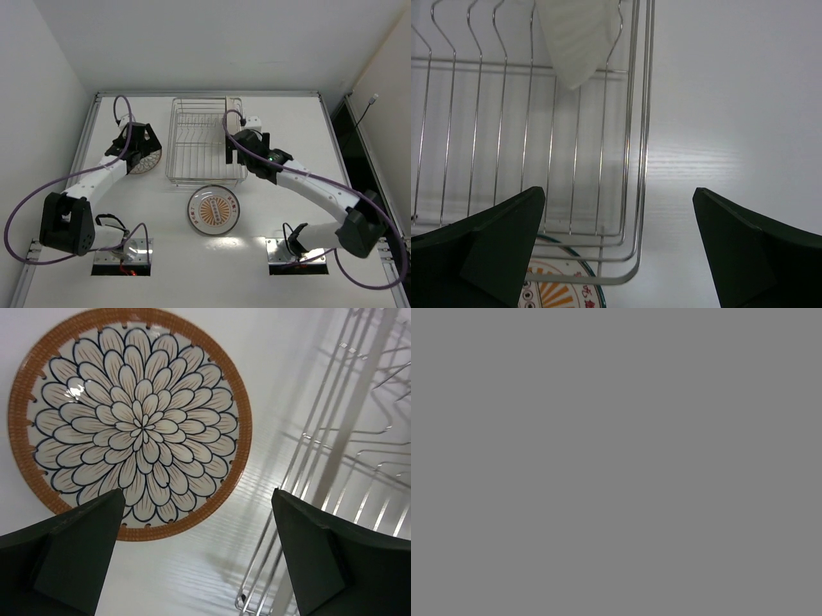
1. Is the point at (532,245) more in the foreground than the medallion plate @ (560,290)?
yes
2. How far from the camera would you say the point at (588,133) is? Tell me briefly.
31.7 cm from the camera.
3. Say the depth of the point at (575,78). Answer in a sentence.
It's 22.0 cm away.
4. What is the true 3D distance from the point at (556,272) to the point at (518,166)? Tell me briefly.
~13.9 cm
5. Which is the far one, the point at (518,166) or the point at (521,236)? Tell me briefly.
the point at (518,166)
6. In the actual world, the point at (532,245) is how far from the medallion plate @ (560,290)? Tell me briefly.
approx 20.8 cm
